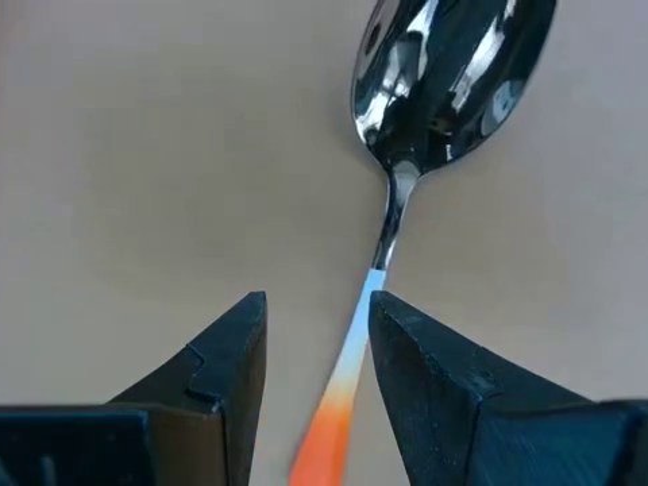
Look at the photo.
Q1. Distance of the spot at pixel x=105, y=385 from the lens?
A1. 13.7 centimetres.

Q2. Along the viewing direction, how far away is the spoon seen at x=438, y=93?
A2. 9.4 centimetres.

Q3. Compute the depth of the spot at pixel x=215, y=300 in camera coordinates.
A3. 12.1 centimetres.

Q4. Give the depth of the spot at pixel x=397, y=358 relative to the camera.
A4. 8.8 centimetres.

Q5. If I drew a straight line from the spot at pixel x=250, y=434 to the spoon seen at x=438, y=93, how long would it be?
A5. 7.8 centimetres.

Q6. I need the actual distance from the spot at pixel x=215, y=300 to the spot at pixel x=490, y=53, not the on-screen one.
A6. 8.8 centimetres.

